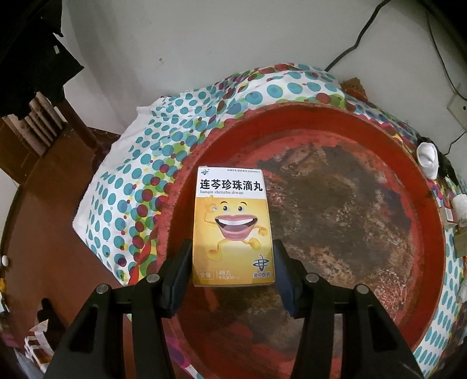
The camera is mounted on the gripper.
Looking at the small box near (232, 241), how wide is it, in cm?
5 cm
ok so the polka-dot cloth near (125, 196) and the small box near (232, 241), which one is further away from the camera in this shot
the polka-dot cloth
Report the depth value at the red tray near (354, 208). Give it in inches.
6 in
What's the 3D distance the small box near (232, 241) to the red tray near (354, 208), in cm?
14 cm
